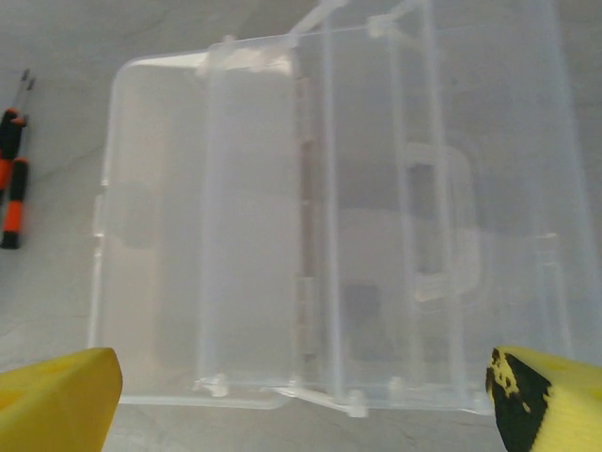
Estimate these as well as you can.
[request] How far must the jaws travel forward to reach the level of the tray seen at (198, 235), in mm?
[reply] 232 millimeters
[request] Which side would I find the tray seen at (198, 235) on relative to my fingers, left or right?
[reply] Left
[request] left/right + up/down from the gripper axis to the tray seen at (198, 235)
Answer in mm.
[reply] 93 millimeters left; 84 millimeters down
